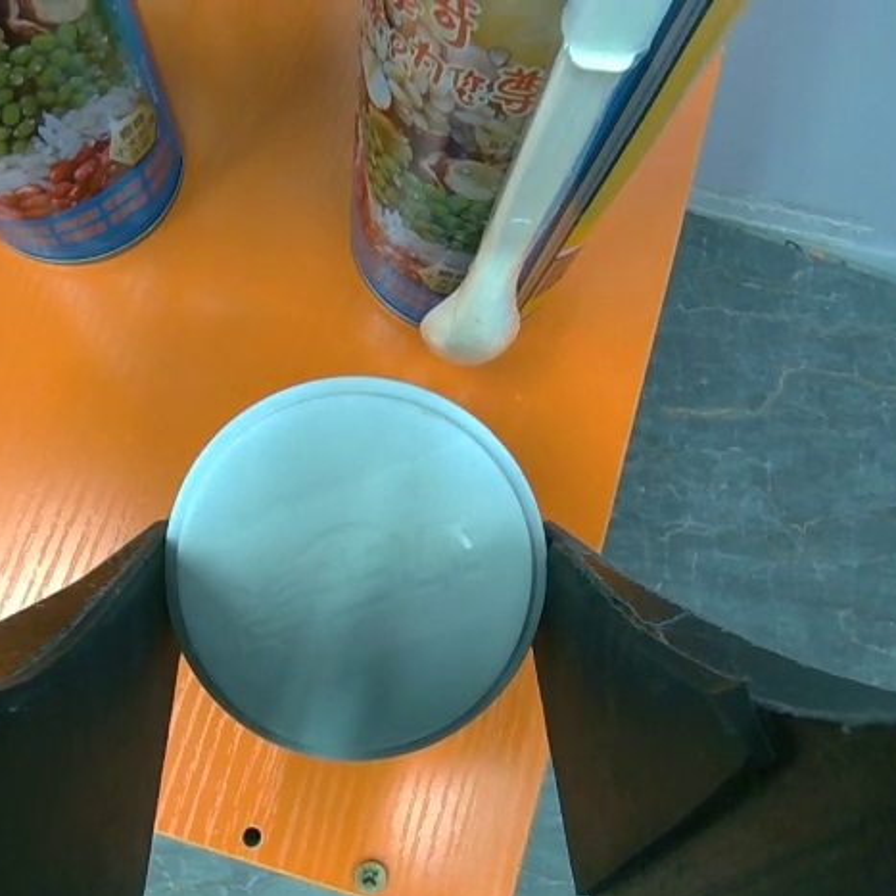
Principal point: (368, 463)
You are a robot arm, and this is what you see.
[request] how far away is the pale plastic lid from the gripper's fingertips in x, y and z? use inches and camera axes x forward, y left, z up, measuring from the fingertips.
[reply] (-1.0, 0.0, 0.1)
